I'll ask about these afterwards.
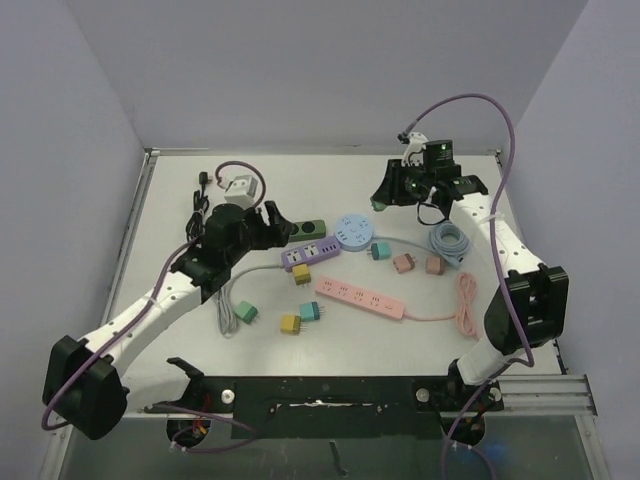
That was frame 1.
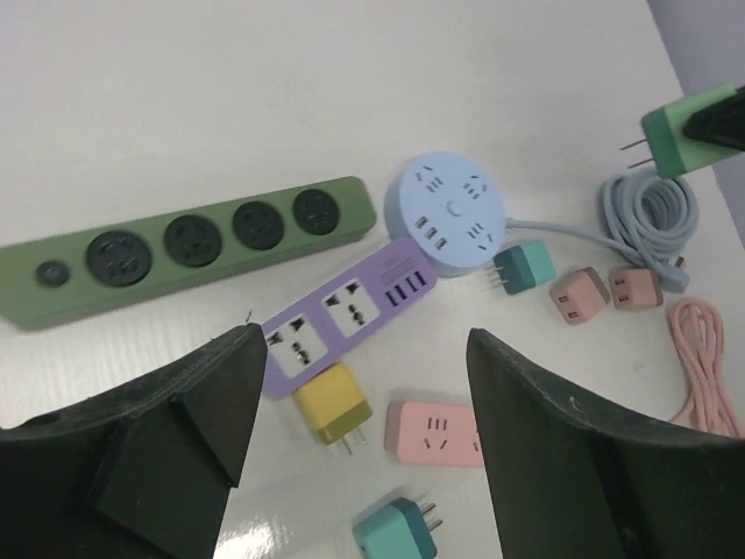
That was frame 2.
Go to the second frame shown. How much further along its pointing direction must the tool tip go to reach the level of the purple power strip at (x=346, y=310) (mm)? 110 millimeters
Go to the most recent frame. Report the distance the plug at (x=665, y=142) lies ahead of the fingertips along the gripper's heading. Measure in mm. 149 millimeters
